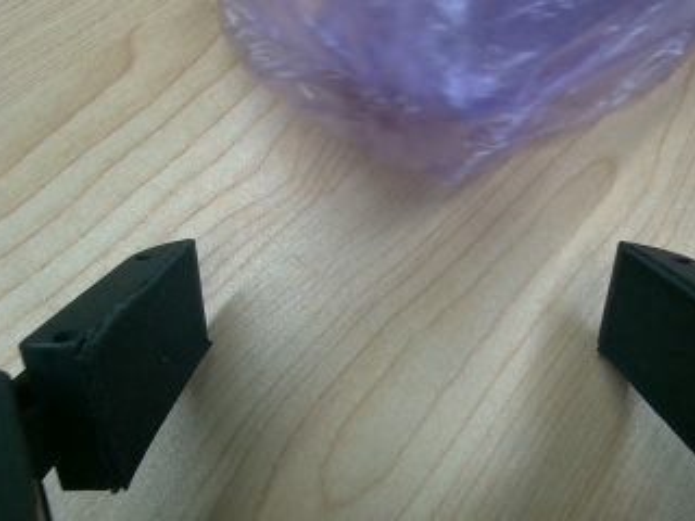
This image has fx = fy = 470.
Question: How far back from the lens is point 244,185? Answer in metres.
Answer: 0.12 metres

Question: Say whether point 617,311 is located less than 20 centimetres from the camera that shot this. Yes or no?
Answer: yes

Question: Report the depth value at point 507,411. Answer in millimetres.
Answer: 96 millimetres

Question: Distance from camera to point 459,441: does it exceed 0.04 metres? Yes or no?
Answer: yes

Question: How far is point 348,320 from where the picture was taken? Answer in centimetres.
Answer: 11 centimetres

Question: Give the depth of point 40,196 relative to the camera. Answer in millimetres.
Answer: 122 millimetres

